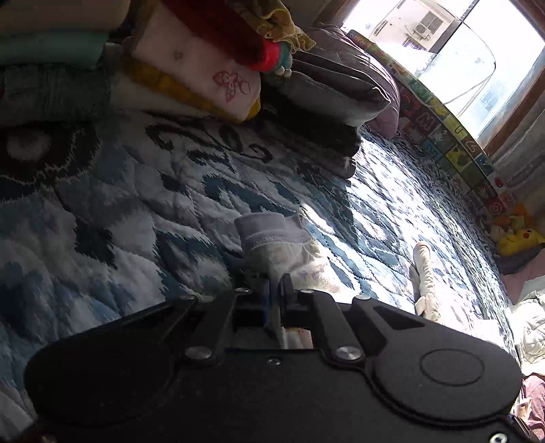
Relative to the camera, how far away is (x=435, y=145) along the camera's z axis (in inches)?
55.99

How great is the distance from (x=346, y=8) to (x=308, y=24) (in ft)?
1.011

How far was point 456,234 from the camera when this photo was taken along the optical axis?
799 mm

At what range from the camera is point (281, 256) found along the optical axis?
0.512ft

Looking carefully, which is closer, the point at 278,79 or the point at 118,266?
the point at 118,266

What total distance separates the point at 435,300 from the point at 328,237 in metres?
0.187

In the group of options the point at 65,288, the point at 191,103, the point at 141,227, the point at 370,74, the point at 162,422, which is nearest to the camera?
the point at 162,422

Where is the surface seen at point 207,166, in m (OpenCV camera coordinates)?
(-0.068, -0.054, 0.248)

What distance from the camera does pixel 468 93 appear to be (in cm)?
113.4

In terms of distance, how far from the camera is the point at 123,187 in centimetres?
17.5

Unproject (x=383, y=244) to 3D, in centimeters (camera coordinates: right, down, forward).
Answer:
(16.1, 3.6, 35.1)

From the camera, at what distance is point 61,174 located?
14.2 cm

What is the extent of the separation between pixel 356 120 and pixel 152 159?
33.7 cm

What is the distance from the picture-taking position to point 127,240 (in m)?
0.153

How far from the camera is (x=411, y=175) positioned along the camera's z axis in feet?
3.008

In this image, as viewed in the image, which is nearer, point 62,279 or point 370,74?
point 62,279

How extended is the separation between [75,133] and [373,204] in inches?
17.79

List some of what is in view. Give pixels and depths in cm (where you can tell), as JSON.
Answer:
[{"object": "garment", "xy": [426, 272], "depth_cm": 31.8}, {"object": "grey folded duvet", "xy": [341, 89], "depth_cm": 38.3}, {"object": "quilt", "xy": [136, 212], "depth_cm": 17.0}, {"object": "yellow plush toy", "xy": [518, 239]}]
